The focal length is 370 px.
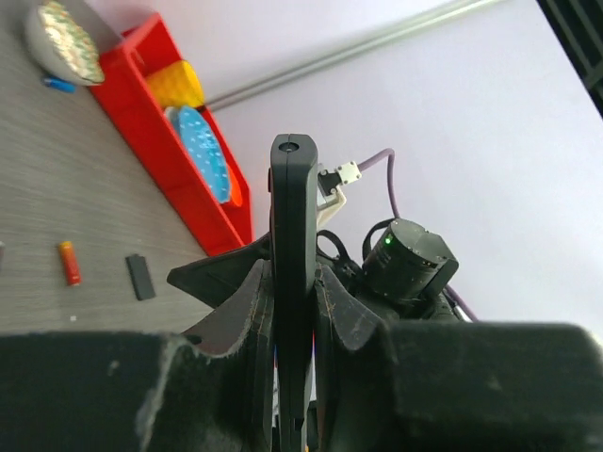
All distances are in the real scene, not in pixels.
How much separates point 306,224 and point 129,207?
471 mm

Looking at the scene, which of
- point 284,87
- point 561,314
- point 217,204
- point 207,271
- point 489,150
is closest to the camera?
point 207,271

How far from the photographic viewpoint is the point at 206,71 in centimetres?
87.3

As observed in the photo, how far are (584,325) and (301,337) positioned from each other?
903mm

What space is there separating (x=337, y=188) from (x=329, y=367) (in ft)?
0.914

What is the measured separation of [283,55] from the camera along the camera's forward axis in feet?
2.950

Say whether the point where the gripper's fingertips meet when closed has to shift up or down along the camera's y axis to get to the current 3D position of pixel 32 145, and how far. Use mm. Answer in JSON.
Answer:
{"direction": "up", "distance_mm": 101}

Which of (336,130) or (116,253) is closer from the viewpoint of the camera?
(116,253)

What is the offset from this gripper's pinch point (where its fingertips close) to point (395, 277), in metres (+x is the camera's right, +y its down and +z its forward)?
(0.080, 0.023, 0.156)

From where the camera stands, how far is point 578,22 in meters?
2.069

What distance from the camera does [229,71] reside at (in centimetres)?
89.7

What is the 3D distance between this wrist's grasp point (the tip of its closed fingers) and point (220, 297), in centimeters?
18.1

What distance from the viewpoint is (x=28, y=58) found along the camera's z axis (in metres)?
0.404

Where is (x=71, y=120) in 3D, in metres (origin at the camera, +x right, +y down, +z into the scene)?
(-0.279, -0.130, 0.441)

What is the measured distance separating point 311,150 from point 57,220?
36.1 cm

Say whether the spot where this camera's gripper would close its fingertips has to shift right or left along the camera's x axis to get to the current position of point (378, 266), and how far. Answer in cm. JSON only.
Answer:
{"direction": "right", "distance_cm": 6.8}

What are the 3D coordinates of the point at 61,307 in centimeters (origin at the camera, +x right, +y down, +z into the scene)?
(-21.8, 7.2, 33.1)

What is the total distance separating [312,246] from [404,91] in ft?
3.013

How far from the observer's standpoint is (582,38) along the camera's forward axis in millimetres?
2053

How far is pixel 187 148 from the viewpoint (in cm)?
66.8

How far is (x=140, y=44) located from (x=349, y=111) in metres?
0.489

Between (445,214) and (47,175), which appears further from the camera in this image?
(445,214)

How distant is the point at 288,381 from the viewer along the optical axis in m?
0.121

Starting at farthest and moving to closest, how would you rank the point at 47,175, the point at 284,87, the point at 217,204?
the point at 284,87, the point at 217,204, the point at 47,175

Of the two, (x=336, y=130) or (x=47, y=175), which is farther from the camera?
(x=336, y=130)

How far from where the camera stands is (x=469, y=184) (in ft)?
2.806

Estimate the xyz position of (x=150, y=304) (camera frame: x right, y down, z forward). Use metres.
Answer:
(-0.194, 0.098, 0.470)
